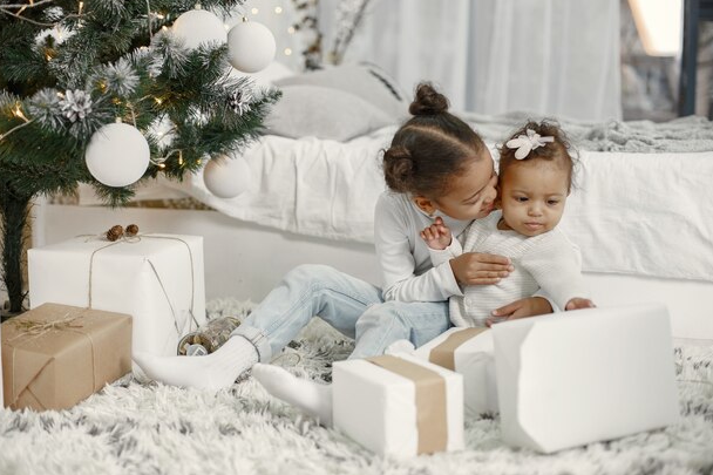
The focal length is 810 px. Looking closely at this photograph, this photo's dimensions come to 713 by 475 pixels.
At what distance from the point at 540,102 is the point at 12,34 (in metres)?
2.50

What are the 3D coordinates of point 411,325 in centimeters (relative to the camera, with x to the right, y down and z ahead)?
(10, 16, 144)

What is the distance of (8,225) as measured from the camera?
5.27 feet

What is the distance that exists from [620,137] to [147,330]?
1.12m

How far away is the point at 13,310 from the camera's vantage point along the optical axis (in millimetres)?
1661

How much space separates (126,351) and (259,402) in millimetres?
301

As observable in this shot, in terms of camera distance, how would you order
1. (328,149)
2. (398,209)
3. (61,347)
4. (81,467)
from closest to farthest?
(81,467) → (61,347) → (398,209) → (328,149)

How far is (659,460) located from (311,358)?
0.70 meters

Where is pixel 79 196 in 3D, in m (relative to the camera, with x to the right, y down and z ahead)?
(-0.69, -0.10, 2.01)

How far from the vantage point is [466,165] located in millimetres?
1370

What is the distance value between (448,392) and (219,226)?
106 centimetres

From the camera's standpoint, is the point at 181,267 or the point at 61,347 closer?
the point at 61,347

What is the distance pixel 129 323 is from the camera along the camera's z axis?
4.67 ft

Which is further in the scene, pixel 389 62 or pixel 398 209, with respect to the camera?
pixel 389 62

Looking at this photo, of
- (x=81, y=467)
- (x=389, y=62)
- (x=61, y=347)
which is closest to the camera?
(x=81, y=467)

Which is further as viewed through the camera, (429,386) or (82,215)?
(82,215)

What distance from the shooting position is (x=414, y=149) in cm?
139

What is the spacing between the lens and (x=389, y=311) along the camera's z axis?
144cm

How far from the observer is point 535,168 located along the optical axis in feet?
4.47

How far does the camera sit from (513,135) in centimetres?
143

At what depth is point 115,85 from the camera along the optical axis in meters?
1.24

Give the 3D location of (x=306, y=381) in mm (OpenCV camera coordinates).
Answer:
(-74, 214, 1197)

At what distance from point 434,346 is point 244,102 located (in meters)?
0.57
